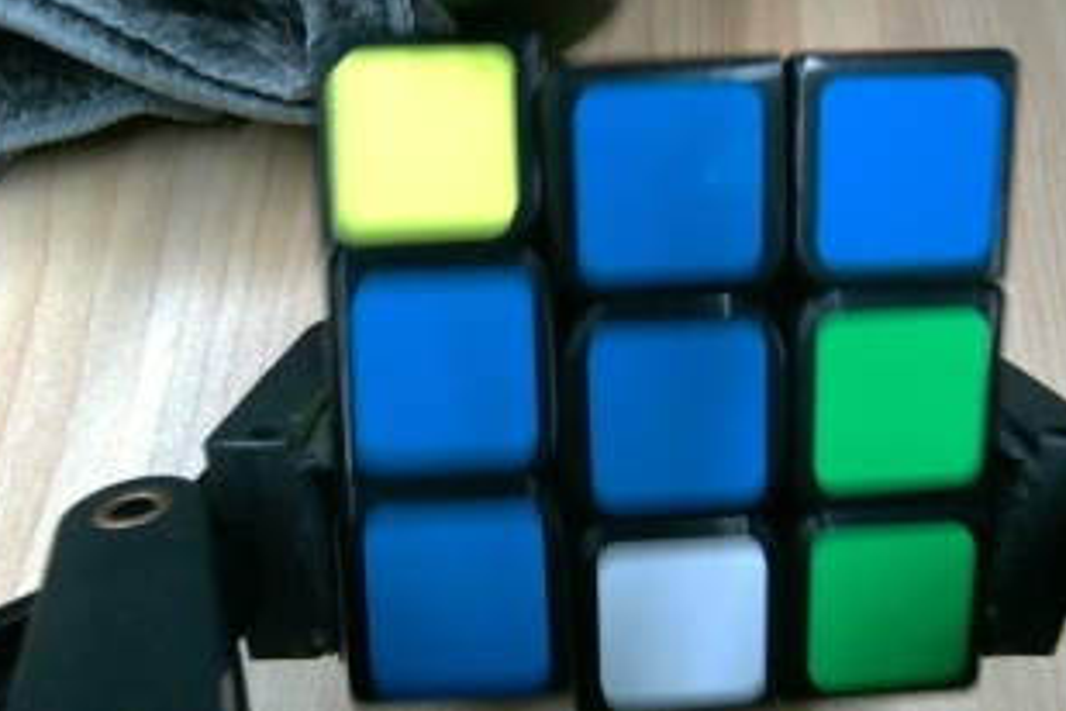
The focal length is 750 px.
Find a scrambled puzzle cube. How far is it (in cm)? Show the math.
Position in the image: (667, 253)
Edges: (337, 372), (992, 387)
Size in the image = sqrt((992 - 337)^2 + (387 - 372)^2) = 655 px
Physical size: about 4.9 cm
Distance = focal length * physical size / size in the image = 750 * 4.9 / 655 = 5.6 cm
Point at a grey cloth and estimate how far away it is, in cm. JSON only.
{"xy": [5, 56], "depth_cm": 13.2}
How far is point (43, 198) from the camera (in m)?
0.144
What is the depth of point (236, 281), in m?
0.137
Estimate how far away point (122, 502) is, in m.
0.062
